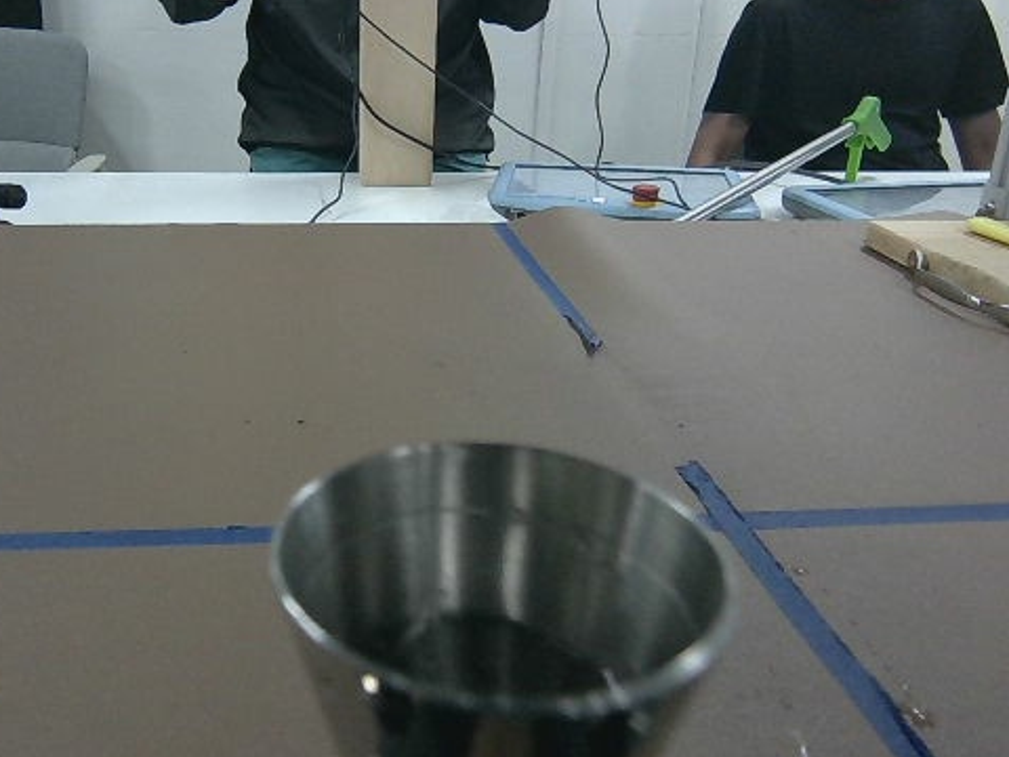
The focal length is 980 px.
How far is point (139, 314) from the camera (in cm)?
51.6
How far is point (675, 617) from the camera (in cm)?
12.2
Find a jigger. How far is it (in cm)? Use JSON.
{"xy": [509, 612], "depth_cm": 13.9}
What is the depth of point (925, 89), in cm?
180.7
